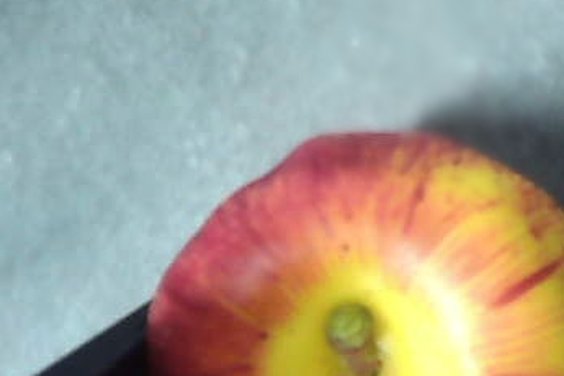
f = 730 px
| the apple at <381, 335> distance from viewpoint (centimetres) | 9.4 |
